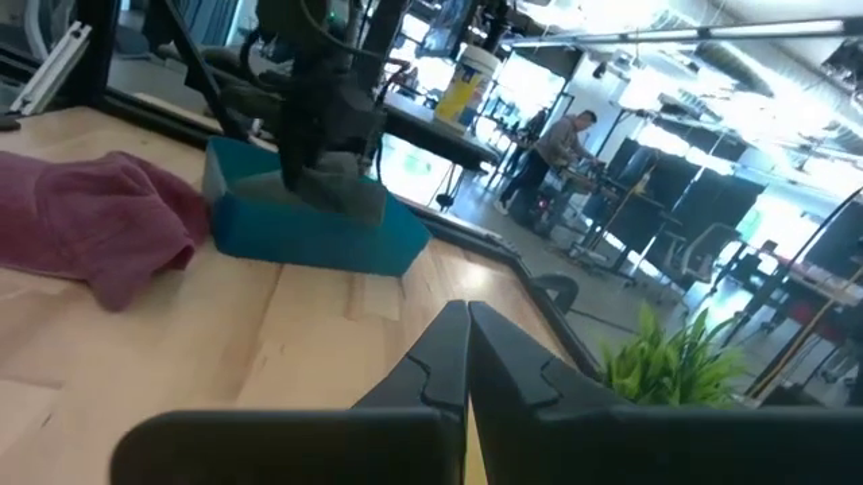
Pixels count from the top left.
To push the maroon hat at 105,224 closer to the potted plant at 669,371, which way in the camera image should the gripper shove it, right or left?
Right
With the camera turned upside down around its lens axis, which side of the potted plant at 669,371 would the maroon hat at 105,224 be on, left or right?
Right
Which of the potted plant at 669,371 or the maroon hat at 105,224 leaves more empty space between itself and the top of the image?
The potted plant
